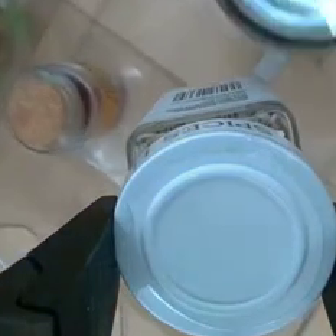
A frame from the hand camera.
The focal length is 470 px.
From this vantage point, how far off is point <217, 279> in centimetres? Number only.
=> 9.3
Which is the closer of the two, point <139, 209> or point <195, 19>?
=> point <139, 209>
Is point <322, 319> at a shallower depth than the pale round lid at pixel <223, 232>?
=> no
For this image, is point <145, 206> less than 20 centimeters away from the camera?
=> yes
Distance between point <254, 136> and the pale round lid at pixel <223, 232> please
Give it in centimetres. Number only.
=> 2.0
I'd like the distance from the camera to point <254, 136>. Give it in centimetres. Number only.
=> 8.9
